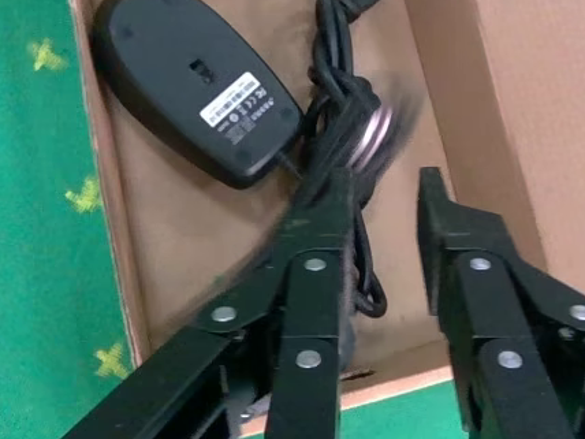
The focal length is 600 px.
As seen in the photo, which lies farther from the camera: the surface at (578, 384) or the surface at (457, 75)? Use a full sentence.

Comparing how far the surface at (578, 384) and the surface at (457, 75) are from the camera, the farther is the surface at (457, 75).

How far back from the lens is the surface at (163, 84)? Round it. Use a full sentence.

The surface at (163, 84) has a depth from the camera of 0.25 metres.

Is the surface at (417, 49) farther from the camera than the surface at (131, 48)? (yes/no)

Yes.

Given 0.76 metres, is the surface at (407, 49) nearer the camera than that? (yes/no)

Yes.

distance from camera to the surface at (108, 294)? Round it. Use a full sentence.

Looking through the camera, the surface at (108, 294) is about 0.28 metres away.

